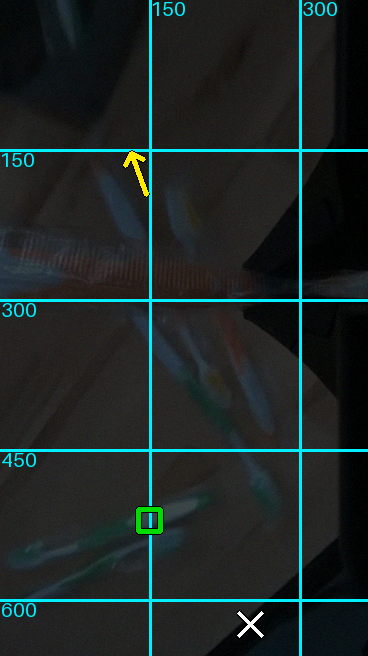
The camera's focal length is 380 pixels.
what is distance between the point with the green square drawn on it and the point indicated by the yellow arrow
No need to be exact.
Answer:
Around 27 centimeters.
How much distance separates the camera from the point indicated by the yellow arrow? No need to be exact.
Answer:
It's about 24 centimeters away.
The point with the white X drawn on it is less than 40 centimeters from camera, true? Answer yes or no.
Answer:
Yes.
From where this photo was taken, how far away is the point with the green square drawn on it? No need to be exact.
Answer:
The camera is 30 centimeters from the point with the green square drawn on it.
